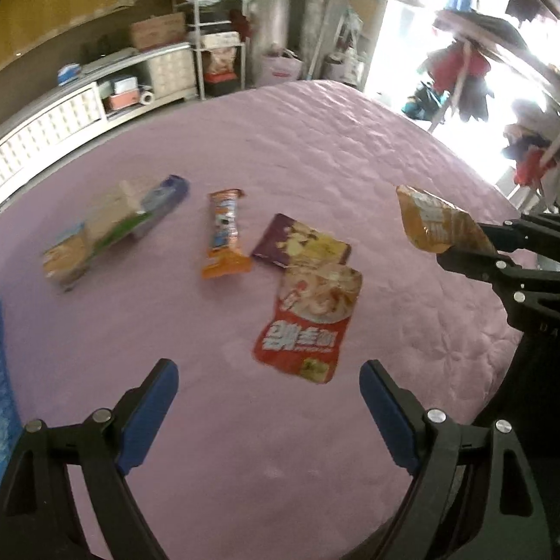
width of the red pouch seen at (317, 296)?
It measures about 5.5 cm.
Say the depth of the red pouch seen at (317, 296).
Close to 19.6 cm.
